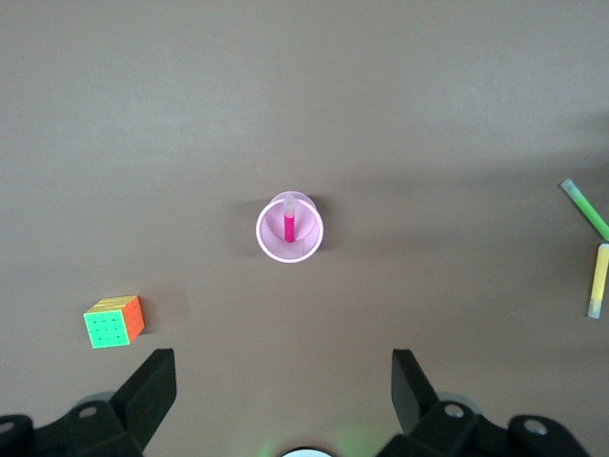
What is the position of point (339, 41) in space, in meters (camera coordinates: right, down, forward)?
(0.047, -0.278, 0.534)

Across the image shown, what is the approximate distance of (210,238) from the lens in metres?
0.599

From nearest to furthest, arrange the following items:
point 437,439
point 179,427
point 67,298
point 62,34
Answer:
1. point 437,439
2. point 62,34
3. point 67,298
4. point 179,427

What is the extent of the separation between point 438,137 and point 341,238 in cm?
21.8

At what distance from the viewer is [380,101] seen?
55.5 cm

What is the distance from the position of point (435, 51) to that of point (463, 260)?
0.330 metres

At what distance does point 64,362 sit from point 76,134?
39.6 centimetres

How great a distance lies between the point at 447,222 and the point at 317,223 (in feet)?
0.759

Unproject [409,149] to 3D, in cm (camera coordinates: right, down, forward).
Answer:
(15.9, -13.0, 57.2)

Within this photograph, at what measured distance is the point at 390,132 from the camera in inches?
22.27

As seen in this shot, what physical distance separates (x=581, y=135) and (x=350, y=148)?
0.364 m

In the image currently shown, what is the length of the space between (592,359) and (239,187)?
0.699 meters

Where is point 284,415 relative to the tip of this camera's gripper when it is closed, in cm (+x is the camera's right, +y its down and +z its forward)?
(-3.1, 27.7, 51.5)

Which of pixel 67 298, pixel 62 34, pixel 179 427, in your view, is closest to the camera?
pixel 62 34

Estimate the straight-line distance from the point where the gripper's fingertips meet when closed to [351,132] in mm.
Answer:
461

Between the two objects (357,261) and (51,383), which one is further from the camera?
(51,383)

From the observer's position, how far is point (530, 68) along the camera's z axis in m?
0.547

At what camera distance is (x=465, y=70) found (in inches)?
21.51

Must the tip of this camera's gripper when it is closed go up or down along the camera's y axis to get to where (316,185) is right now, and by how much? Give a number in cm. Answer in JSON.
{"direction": "up", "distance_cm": 13.7}

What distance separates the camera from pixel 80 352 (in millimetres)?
642

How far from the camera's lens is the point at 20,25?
1.708 ft

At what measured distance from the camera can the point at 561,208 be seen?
59.9cm

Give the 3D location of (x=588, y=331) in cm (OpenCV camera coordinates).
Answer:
(50.2, 17.7, 65.1)

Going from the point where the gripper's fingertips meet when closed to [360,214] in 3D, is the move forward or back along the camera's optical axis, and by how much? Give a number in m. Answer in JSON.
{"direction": "forward", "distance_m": 0.430}

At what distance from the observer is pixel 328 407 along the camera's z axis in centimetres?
67.7

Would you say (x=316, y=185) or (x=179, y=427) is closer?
(x=316, y=185)

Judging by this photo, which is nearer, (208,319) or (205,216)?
(205,216)
